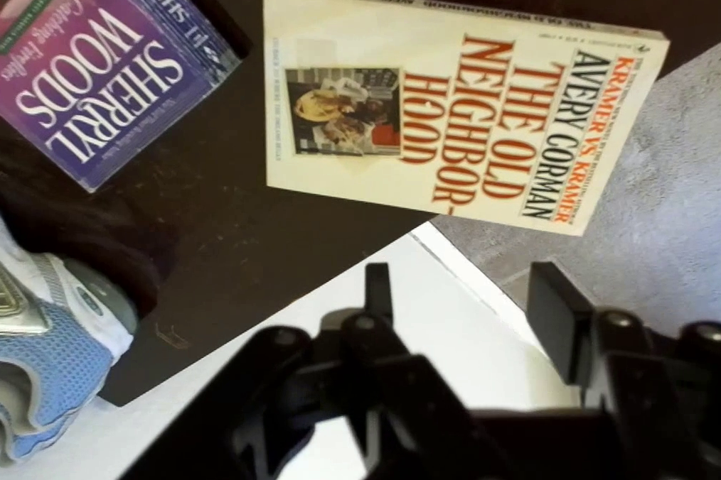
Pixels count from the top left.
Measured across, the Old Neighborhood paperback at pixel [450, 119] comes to 11 centimeters.
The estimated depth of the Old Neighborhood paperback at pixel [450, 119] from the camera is 25 centimeters.
